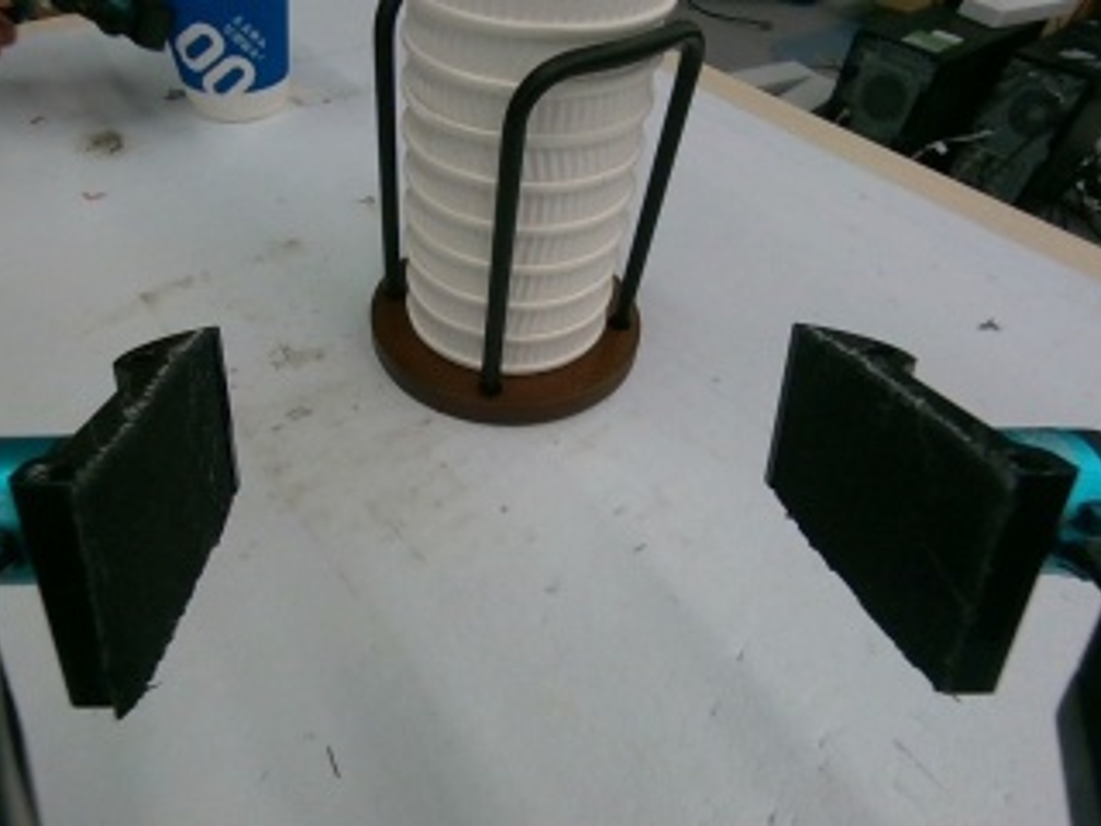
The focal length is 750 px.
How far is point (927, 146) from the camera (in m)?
1.400
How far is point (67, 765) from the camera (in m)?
0.188
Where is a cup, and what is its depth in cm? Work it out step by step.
Pixel: (232, 94)
Endpoints: (177, 60), (287, 60)
Apparent size = 287 − 177 = 110 px
Actual size ≈ 5.9 cm
Distance from the camera = focal length × actual size ÷ apparent size = 750 × 5.9 ÷ 110 = 40.2 cm
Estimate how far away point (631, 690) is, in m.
0.205
